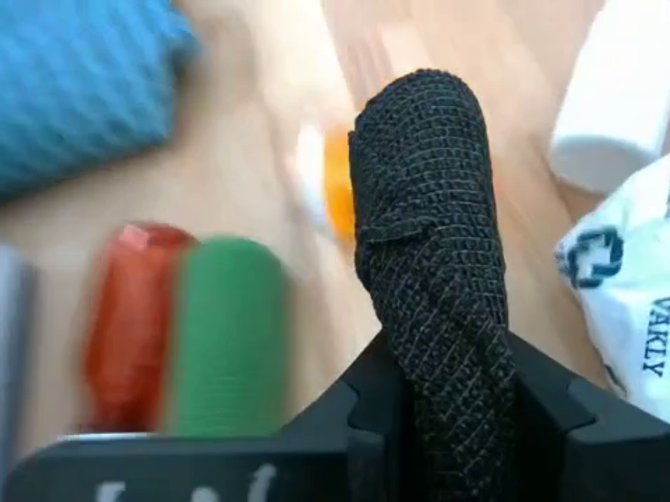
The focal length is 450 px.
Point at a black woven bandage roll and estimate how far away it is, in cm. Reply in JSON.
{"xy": [426, 251], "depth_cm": 8.0}
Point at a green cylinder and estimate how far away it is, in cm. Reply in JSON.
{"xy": [229, 335], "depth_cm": 15.6}
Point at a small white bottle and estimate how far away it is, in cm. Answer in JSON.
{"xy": [616, 91], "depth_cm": 16.6}
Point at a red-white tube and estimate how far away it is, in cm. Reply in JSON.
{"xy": [134, 335], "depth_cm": 18.1}
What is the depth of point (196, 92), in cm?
27.3
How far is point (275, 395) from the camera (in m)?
0.161
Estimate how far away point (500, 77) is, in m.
0.229
